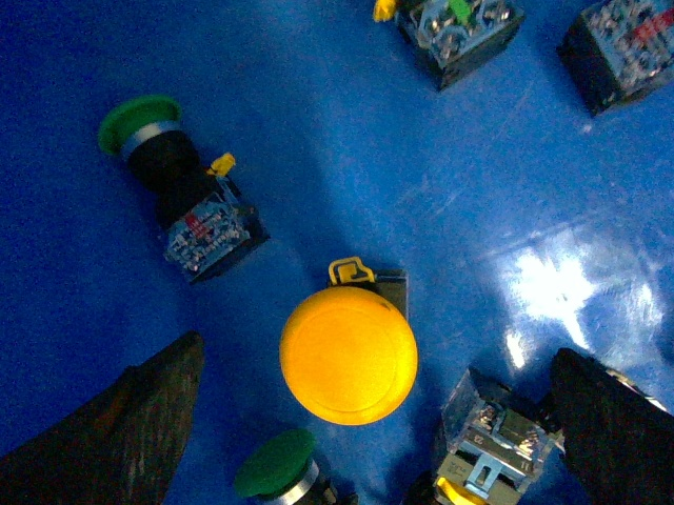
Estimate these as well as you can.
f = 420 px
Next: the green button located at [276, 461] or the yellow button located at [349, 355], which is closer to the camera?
The yellow button
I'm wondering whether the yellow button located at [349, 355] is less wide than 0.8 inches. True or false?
False
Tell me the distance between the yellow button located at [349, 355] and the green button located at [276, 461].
92 millimetres
